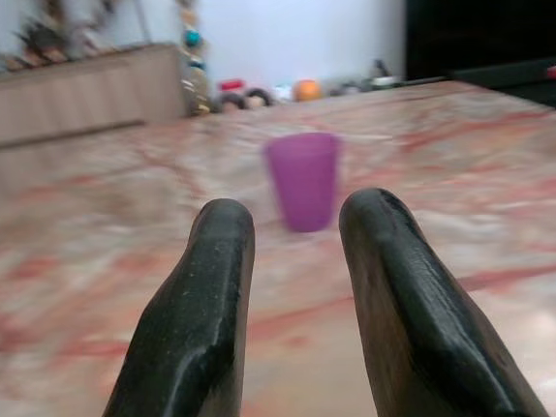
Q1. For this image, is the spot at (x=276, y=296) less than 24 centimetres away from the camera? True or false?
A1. false

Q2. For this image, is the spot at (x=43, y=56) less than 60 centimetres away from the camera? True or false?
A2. false

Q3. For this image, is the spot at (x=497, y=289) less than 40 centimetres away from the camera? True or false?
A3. true

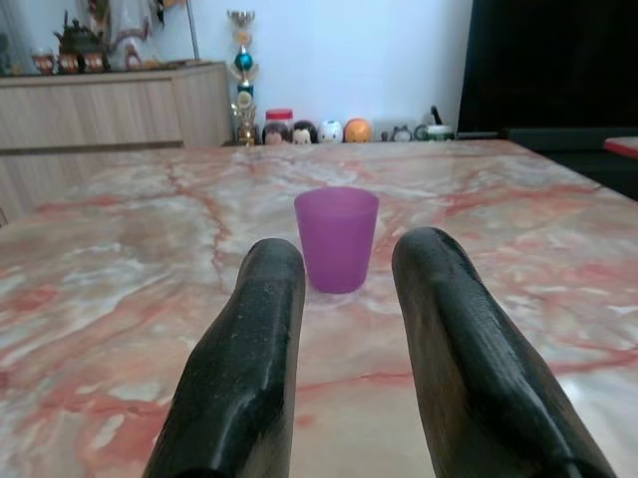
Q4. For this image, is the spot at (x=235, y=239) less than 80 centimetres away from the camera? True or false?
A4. true

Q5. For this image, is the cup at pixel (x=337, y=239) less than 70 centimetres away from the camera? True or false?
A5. true

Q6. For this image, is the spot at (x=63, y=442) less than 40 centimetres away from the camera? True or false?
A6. true

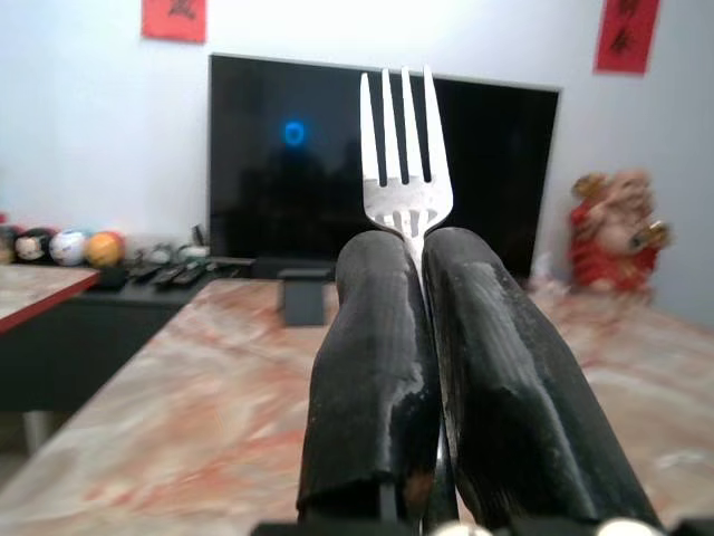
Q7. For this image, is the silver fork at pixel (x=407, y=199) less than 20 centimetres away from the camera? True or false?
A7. true

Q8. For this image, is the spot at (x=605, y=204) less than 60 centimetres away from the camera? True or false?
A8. false

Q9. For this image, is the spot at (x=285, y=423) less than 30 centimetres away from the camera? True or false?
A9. false

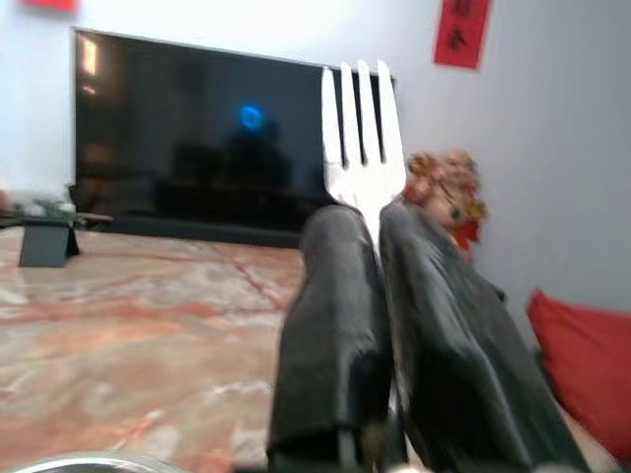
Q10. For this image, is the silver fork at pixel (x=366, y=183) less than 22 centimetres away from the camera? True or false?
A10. true

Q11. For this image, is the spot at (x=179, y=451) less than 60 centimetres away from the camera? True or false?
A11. true

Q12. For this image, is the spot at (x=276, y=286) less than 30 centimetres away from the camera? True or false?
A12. false

